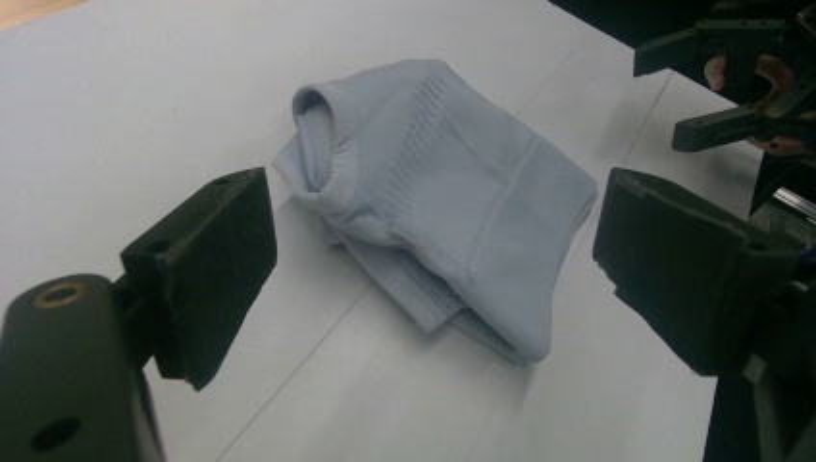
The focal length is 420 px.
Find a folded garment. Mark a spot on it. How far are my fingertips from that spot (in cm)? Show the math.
Where the fingertips would meet: pixel (426, 213), depth ≈ 10.8 cm
Folded garment: pixel (453, 206), depth ≈ 23.1 cm
Ahead = object depth − fingertip depth = 23.1 − 10.8 = 12.3 cm
Right of the fingertips ≈ 2.0 cm
Down from the fingertips ≈ -0.9 cm
Total distance = √(ahead² + right² + down²) = √(12.3² + 2.0² + (-0.9)²) = 12.5 cm
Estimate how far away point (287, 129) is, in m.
0.286
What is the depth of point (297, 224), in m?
0.248
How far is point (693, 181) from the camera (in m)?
0.345
